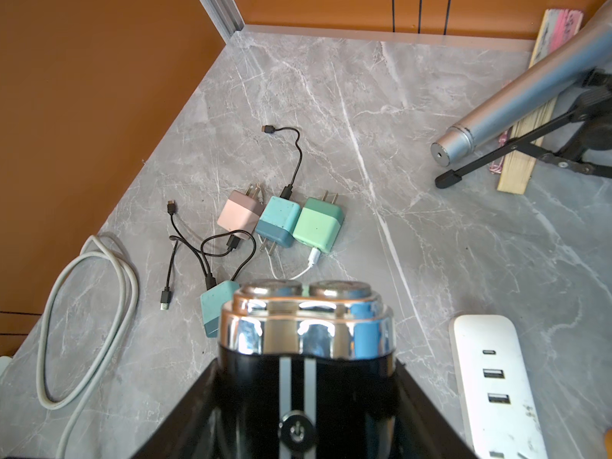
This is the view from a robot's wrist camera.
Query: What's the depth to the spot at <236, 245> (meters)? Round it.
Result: 0.32 meters
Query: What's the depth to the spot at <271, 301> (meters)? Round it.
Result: 0.07 meters
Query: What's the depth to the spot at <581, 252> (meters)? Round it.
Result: 0.21 meters
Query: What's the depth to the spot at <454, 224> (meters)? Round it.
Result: 0.25 meters
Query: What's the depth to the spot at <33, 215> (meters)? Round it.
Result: 0.39 meters
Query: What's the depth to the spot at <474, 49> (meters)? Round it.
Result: 0.31 meters
